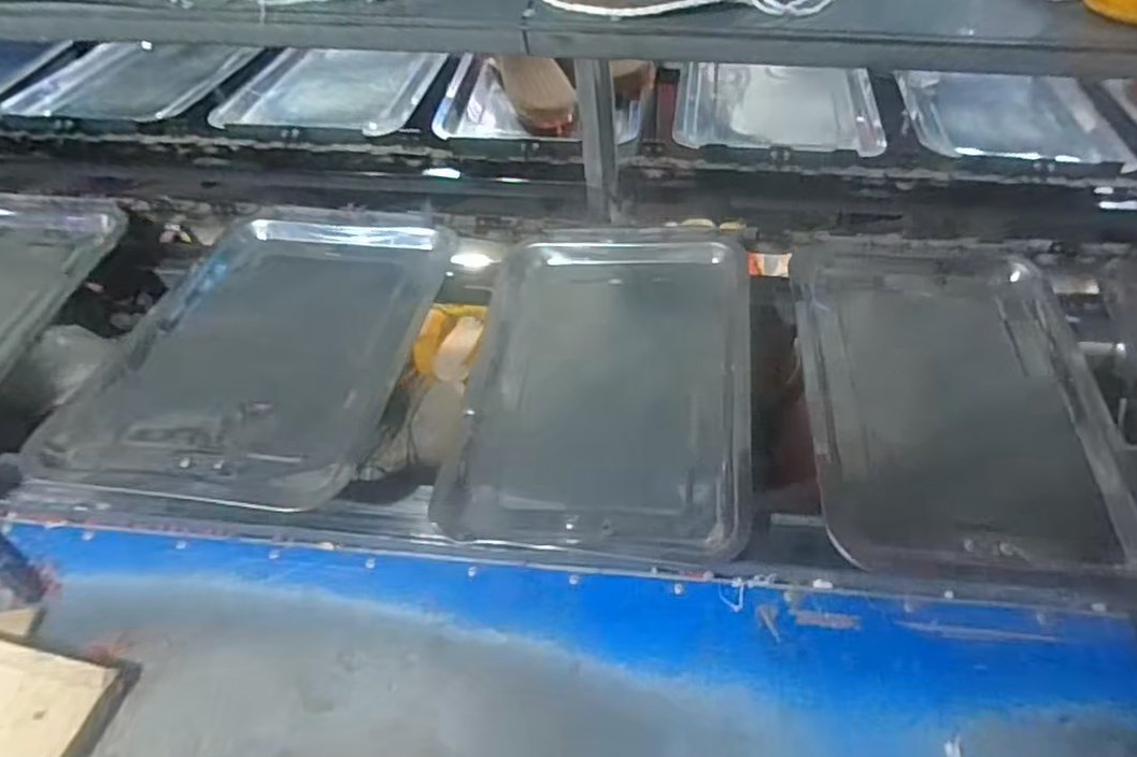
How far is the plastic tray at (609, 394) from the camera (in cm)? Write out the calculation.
Edges: (593, 229), (593, 551)
Real span ~ 30.6 cm
Span in pixels = 551 - 229 = 322 px
Focal length ~ 680 px
Distance from the camera = focal length * real span / span in pixels = 680 * 30.6 / 322 = 64.6 cm
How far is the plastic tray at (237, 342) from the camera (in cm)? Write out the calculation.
Edges: (19, 464), (453, 238)
Real span ~ 46.7 cm
Span in pixels = sqrt((453 - 19)**2 + (464 - 238)**2) = 489 px
Distance from the camera = focal length * real span / span in pixels = 680 * 46.7 / 489 = 64.9 cm
